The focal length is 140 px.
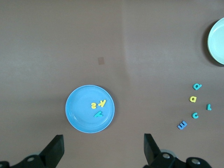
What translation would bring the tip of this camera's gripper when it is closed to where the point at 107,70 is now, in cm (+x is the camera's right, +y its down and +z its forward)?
(-1.4, -12.4, 39.4)

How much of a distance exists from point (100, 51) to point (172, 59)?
0.978 ft

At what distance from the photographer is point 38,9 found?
1.748 feet

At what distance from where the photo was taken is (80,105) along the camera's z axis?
1.845 ft

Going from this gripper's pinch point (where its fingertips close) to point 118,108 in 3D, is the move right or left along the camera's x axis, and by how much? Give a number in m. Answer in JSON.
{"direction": "right", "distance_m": 0.031}

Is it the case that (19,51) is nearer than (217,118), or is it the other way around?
(19,51)

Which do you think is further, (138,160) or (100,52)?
(138,160)

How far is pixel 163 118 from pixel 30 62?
1.970 feet

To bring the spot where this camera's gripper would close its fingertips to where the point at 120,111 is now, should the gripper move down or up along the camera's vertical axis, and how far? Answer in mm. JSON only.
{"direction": "down", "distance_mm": 47}

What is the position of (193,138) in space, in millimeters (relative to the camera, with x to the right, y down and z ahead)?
(349, 230, 587)

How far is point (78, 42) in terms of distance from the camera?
546 millimetres

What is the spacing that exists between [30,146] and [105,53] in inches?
20.00

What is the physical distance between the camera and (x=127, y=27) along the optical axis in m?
0.544

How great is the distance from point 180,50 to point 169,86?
0.156 m

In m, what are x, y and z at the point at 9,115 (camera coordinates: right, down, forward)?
(-0.437, 0.127, 0.565)

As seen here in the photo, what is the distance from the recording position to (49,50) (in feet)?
1.793

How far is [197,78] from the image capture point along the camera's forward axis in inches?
22.32

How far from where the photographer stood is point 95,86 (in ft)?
1.770

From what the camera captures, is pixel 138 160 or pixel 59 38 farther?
pixel 138 160

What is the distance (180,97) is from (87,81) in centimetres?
39.7

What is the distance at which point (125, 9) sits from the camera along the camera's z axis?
53.9cm

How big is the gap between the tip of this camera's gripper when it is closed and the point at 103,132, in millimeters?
438

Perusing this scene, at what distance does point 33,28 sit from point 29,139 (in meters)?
0.464

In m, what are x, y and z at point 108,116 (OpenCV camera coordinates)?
(-0.021, 0.128, 0.563)

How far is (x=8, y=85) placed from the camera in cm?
55.5
